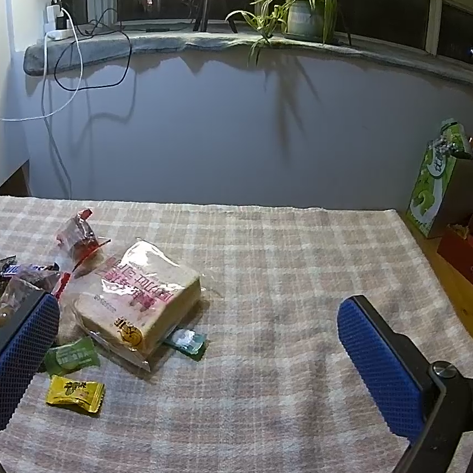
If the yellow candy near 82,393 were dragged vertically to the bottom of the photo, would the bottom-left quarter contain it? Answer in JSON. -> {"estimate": "yes"}
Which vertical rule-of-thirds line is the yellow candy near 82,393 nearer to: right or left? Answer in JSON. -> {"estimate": "left"}
